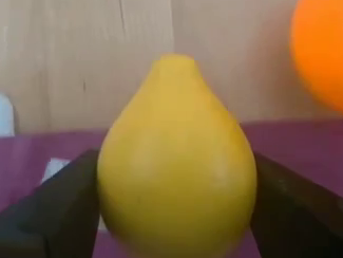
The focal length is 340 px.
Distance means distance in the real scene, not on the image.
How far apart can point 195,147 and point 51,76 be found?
67 mm

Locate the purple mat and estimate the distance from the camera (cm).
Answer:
(334, 151), 12.3 cm

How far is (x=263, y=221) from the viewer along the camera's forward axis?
9.2 centimetres

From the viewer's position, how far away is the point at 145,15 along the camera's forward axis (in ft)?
0.398

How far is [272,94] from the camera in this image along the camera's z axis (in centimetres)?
12.4

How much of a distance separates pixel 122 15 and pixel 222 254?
85mm

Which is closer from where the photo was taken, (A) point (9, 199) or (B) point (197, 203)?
(B) point (197, 203)

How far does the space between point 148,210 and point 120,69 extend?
5.7cm

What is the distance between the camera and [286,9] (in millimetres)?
122

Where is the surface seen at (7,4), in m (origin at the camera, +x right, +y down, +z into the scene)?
(-0.061, -0.046, 0.120)

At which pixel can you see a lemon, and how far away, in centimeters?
[176,171], 8.3 centimeters

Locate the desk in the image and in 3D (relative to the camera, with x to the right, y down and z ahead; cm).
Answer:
[49, 9], at (-4.5, -4.4, 12.0)

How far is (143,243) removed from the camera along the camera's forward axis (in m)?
0.088

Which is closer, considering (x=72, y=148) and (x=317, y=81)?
(x=317, y=81)

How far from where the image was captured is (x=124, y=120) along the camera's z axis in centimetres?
9.2

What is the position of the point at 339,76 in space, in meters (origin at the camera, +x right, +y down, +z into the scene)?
(0.043, -0.014, 0.092)

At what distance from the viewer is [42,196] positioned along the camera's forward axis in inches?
2.85

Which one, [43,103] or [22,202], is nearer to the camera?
[22,202]

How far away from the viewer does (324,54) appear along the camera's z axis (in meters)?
0.092

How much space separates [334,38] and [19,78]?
103 mm
